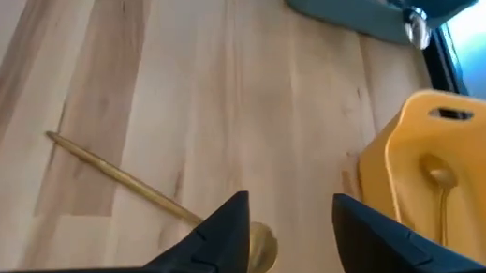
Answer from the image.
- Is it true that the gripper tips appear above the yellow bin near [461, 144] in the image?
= no
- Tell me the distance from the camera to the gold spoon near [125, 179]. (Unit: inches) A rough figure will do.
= 8
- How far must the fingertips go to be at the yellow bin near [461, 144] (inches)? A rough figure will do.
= 10
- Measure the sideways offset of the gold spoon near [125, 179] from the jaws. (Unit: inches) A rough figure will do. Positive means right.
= -4
